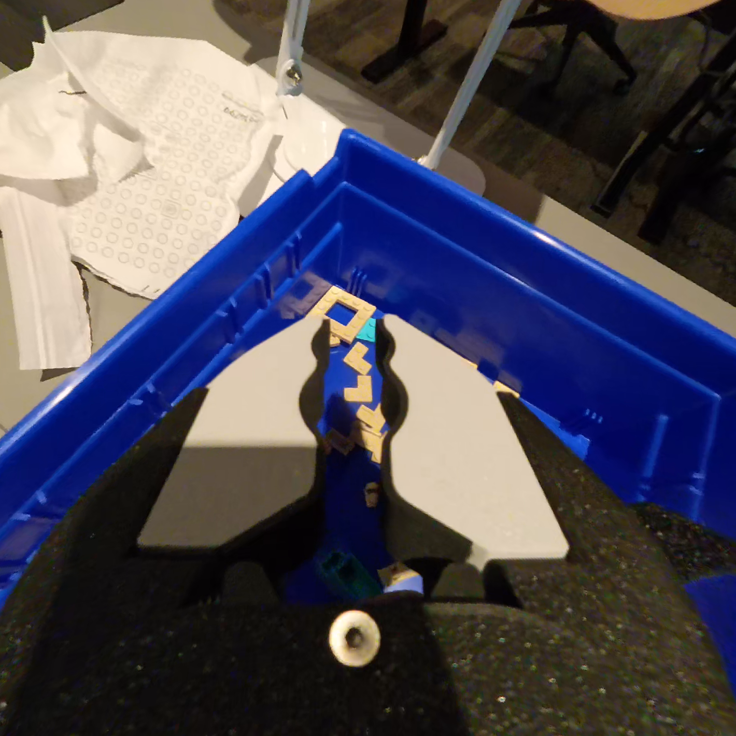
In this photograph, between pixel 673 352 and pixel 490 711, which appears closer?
pixel 490 711

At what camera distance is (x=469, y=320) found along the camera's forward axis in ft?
0.77

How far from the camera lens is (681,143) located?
67.76 inches

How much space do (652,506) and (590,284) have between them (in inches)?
3.87

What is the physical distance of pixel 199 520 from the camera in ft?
0.22

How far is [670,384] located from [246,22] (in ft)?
1.50

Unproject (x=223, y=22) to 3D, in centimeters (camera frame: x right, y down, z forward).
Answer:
(-13.5, -32.2, 36.9)

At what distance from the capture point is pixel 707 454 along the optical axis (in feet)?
0.58

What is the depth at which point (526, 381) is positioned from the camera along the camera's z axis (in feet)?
0.81

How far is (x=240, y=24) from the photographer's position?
0.37 m

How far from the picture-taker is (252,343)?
20.5cm

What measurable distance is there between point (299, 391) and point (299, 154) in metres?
0.27

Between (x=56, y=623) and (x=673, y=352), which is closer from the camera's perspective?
(x=56, y=623)

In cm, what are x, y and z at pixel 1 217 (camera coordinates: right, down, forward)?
(-18.7, -7.7, 20.2)

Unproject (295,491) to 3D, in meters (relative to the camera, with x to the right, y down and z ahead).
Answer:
(-0.013, 0.021, 0.072)

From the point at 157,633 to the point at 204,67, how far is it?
1.021ft

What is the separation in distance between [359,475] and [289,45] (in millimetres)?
317

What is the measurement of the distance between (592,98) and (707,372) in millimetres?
2120

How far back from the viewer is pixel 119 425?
0.489 feet

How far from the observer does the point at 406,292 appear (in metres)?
0.24
